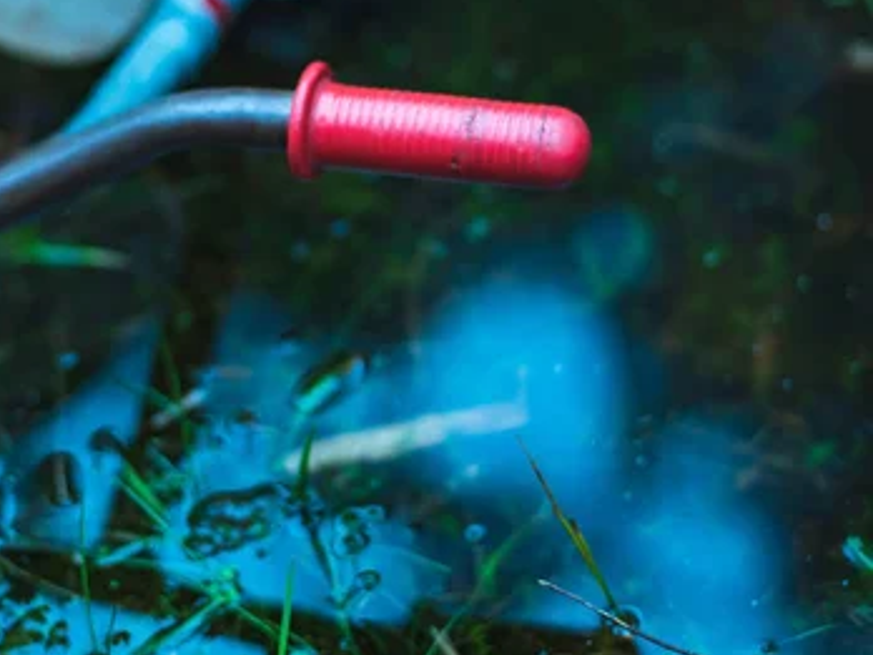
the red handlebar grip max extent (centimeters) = 9.3
